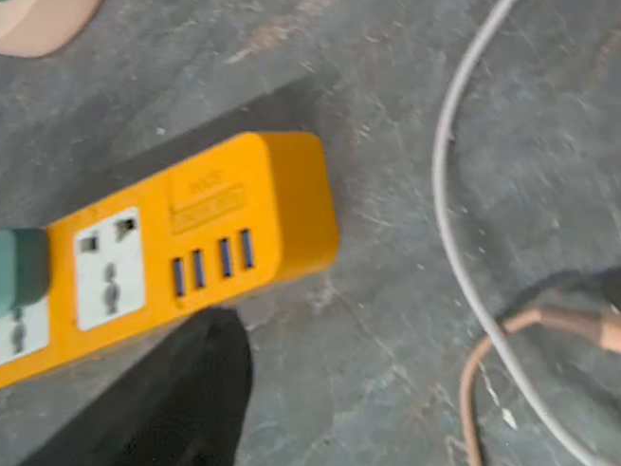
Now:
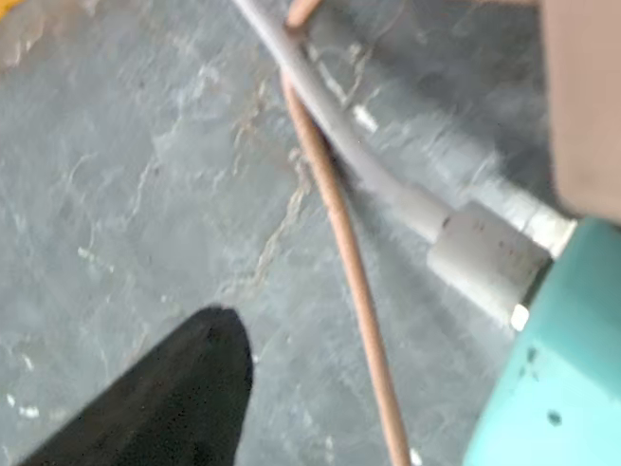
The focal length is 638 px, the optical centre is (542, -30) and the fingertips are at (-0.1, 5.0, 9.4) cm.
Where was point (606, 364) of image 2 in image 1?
out of view
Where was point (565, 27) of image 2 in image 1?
out of view
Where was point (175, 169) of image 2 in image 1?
[345, 442]
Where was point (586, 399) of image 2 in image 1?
out of view
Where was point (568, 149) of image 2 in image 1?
out of view
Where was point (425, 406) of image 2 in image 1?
out of view
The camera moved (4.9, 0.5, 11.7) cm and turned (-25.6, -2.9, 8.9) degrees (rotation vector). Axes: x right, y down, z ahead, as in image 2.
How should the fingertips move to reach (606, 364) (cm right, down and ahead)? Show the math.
In image 1: out of view, so can't triangulate
Estimated depth: about 8.7 cm
Right of the camera: about 0.9 cm
Down from the camera: about 5.0 cm
Offset = (right, down, depth) - fingertips = (0.9, 5.0, 8.7) - (-0.1, 5.0, 9.4) = (1.0, 0.0, -0.7) cm
Between the fingers? yes
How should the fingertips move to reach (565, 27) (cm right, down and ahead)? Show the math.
In image 1: out of view, so can't triangulate
Estimated depth: about 7.6 cm
Right of the camera = (x - centre x) * depth / focal length = (565 - 542) * 7.6 / 638 = 0.3 cm
Down from the camera = (y - centre y) * depth / focal length = (27 - (-30)) * 7.6 / 638 = 0.7 cm
Offset = (right, down, depth) - fingertips = (0.3, 0.7, 7.6) - (-0.1, 5.0, 9.4) = (0.4, -4.3, -1.8) cm
Between the fingers? no
